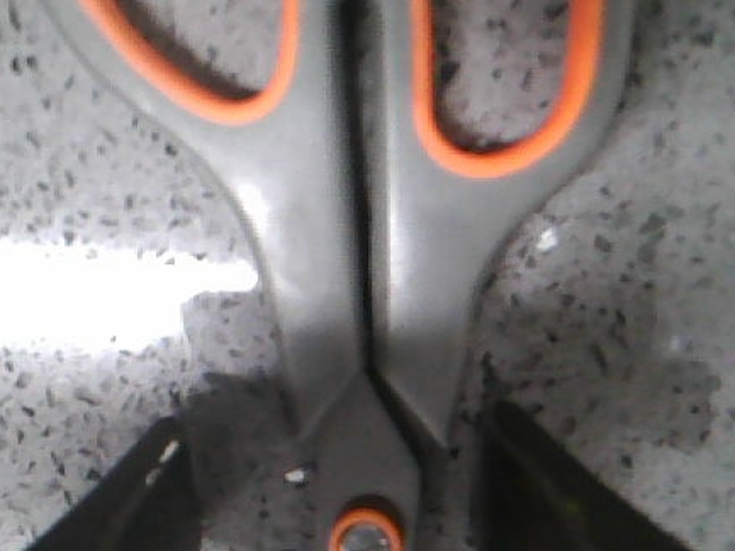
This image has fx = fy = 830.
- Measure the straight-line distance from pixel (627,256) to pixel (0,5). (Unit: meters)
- 0.097 meters
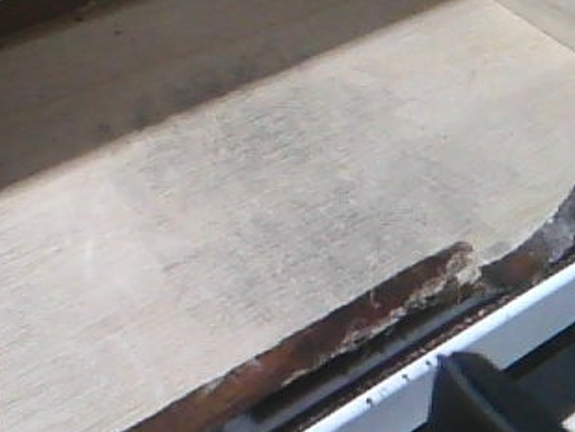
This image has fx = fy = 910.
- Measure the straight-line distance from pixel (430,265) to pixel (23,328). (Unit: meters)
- 0.133 meters
